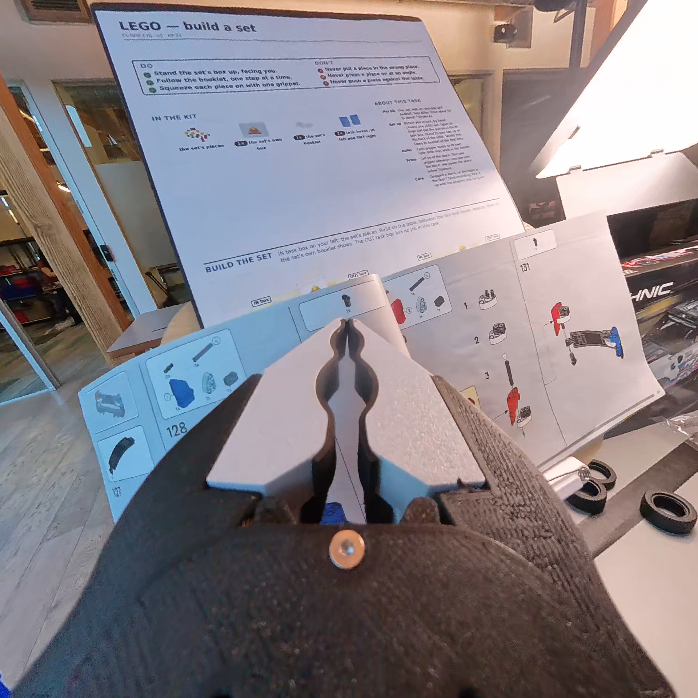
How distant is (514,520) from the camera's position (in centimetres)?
5.8

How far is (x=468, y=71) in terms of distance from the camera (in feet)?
10.84

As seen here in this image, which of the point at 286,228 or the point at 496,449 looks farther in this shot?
the point at 286,228

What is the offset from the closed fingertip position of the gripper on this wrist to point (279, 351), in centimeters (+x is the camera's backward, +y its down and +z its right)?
(-1.3, 1.6, -3.9)

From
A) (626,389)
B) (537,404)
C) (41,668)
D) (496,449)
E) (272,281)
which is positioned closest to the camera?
(41,668)

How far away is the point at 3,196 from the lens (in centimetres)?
429.5

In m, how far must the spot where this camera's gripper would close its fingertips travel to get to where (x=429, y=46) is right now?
0.32

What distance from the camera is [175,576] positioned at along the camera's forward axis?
47 mm

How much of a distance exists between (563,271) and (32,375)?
4964 mm

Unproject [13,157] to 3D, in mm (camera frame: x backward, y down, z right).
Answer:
(-1455, -953, -1668)

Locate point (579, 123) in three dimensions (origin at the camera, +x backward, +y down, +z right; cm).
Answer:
(-30.2, -23.2, 23.8)

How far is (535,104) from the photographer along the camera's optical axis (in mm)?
2767

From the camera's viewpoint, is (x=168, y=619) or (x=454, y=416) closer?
(x=168, y=619)

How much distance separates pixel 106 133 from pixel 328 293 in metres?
4.42

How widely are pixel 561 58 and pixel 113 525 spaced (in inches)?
237.03

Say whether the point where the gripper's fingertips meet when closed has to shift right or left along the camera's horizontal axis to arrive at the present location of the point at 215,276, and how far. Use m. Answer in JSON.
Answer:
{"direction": "left", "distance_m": 0.084}

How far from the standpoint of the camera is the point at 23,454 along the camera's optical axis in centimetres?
192.6

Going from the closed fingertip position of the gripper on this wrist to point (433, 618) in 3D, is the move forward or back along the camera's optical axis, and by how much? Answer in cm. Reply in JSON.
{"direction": "back", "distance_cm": 11.0}

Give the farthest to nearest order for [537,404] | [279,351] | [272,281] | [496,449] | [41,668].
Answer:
[537,404], [272,281], [279,351], [496,449], [41,668]

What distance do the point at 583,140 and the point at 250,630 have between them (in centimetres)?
48.3

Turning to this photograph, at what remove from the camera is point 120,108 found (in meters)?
3.00

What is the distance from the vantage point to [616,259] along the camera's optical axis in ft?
0.93

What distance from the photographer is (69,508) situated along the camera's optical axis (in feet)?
4.70

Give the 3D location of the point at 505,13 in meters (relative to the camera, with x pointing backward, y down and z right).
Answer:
(-3.246, -3.717, 1.731)

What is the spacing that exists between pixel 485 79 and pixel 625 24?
471.0 centimetres

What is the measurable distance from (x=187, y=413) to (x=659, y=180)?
1.865 feet
